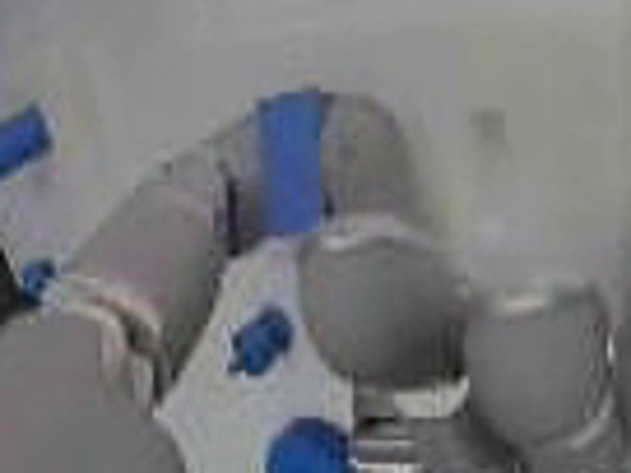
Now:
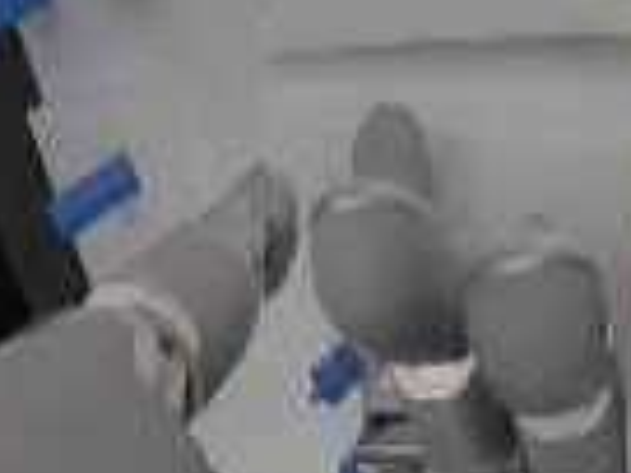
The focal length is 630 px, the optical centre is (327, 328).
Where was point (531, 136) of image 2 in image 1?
[478, 10]
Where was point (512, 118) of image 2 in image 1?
[456, 0]
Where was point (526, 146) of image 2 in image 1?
[472, 22]
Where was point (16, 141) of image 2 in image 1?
out of view
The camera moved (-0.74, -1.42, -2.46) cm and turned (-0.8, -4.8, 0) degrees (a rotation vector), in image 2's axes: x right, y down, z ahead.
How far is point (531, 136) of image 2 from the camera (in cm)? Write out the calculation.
Same point in image 1: (478, 10)
Lens distortion: too large to triangulate
Depth ≈ 12.5 cm
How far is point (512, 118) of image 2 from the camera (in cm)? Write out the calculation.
Same point in image 1: (456, 0)
Lens distortion: too large to triangulate
Depth ≈ 13.4 cm
